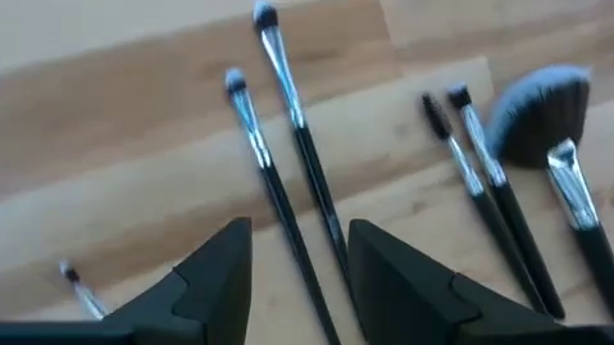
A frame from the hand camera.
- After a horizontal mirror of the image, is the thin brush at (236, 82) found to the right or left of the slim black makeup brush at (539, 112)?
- Right
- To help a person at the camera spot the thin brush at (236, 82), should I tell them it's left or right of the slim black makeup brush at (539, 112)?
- Left
